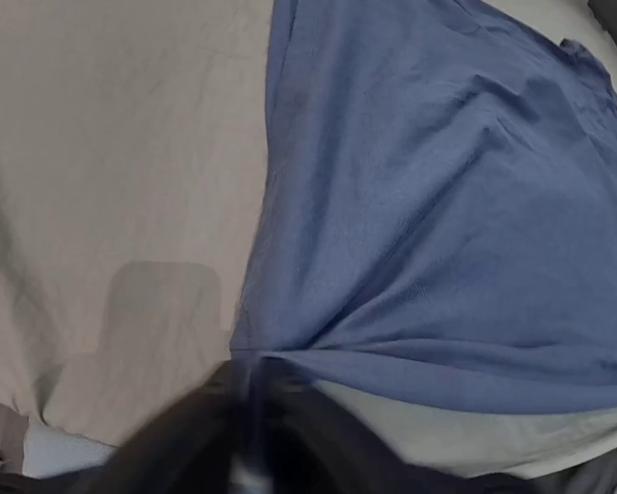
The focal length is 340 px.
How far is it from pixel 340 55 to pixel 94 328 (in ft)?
0.82

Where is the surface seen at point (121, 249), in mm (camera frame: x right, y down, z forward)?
(-89, 3, 149)

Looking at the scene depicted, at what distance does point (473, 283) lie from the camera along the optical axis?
213 mm

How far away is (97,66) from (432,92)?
25.9cm

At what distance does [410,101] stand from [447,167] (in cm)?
6.2

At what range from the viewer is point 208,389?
0.09m

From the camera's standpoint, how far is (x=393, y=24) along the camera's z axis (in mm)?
290

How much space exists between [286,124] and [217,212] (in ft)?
0.25

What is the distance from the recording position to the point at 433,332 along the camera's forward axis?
192 millimetres

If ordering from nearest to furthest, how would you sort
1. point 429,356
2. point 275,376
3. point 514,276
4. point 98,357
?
point 275,376, point 98,357, point 429,356, point 514,276

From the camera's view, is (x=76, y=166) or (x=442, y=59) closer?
(x=76, y=166)

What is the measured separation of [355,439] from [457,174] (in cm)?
20.8

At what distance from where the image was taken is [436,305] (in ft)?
0.65

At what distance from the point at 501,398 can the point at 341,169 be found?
0.574 feet

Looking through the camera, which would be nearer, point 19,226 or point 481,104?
point 19,226

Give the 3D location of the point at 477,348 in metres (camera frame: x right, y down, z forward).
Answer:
(0.105, 0.063, 0.194)

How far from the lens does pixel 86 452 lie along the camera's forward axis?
115 mm

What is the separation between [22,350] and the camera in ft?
0.39

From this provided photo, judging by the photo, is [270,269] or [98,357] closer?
[98,357]

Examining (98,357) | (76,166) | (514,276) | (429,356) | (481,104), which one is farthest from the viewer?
(481,104)

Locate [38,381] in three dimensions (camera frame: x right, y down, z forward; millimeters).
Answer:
(-119, 67, 117)

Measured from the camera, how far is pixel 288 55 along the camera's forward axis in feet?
0.75

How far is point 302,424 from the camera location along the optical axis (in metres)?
0.07
